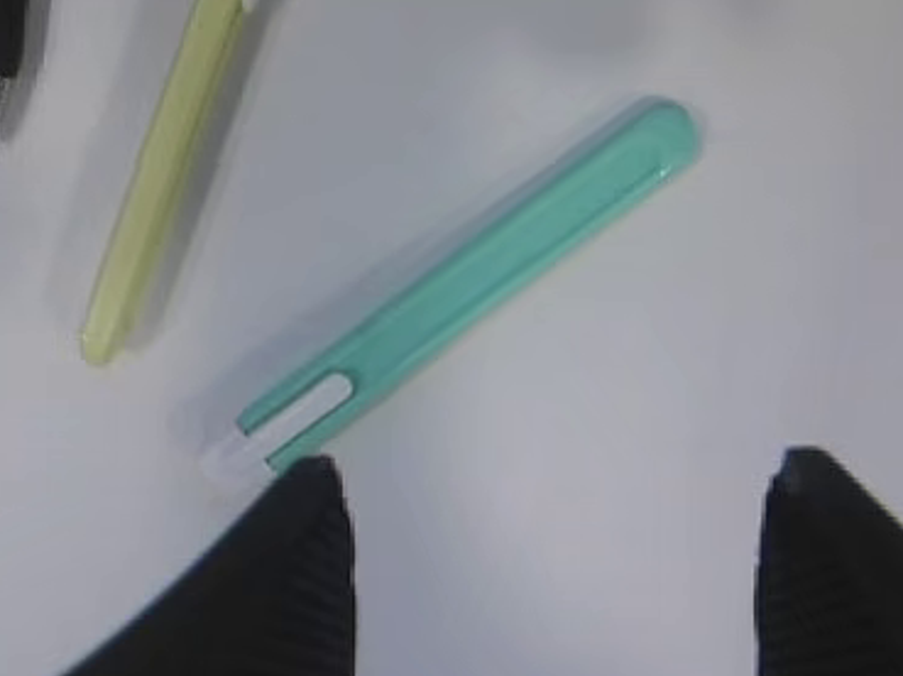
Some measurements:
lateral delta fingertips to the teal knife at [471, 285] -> That's 0.6 inches to the left.
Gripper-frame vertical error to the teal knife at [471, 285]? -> Shift 1.7 inches down.
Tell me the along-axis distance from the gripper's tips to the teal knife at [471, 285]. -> 5.2 inches ahead.
